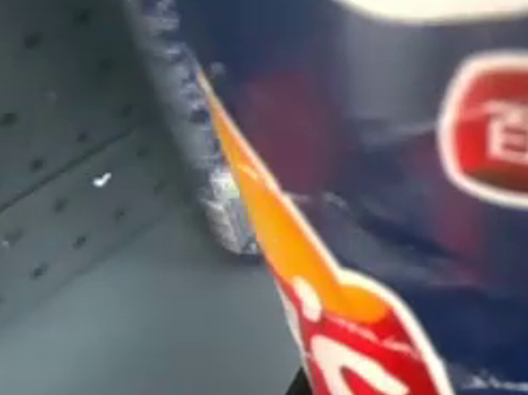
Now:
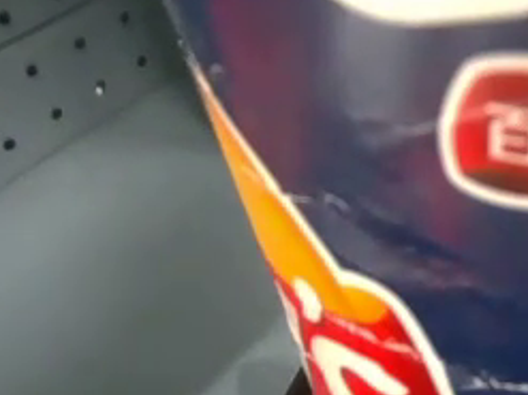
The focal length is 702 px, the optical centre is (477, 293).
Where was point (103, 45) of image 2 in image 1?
[122, 178]
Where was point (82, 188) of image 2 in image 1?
[103, 310]
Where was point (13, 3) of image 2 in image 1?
[45, 150]
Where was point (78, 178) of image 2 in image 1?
[99, 300]
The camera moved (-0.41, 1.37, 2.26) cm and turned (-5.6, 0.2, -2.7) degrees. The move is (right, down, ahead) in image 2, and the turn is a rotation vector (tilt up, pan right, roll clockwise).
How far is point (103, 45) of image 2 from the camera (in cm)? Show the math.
Match in image 1: (122, 178)
Lens distortion: small
With the camera's turn undone = (122, 178) rotated by (5.6, -0.2, 2.7) degrees = (119, 89)
Shift in y = 89 − 45 = 44 px
Pixels from centre = 89 − 293 = -204 px
Depth = (focal length × move down − pixels from centre × move ahead) / shift = (702 × 1.37 − (-204) × 2.26) / 44 = (961.74 − (-461.04)) / 44 = 1422.78 / 44 = 32.3 cm
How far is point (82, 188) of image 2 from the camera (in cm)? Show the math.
Match in image 1: (103, 310)
Lens distortion: small
With the camera's turn undone = (103, 310) rotated by (5.6, -0.2, 2.7) degrees = (100, 223)
Shift in y = 223 − 188 = 35 px
Pixels from centre = 223 − 293 = -70 px
Depth = (focal length × move down − pixels from centre × move ahead) / shift = (702 × 1.37 − (-70) × 2.26) / 35 = (961.74 − (-158.2)) / 35 = 1119.94 / 35 = 32.0 cm
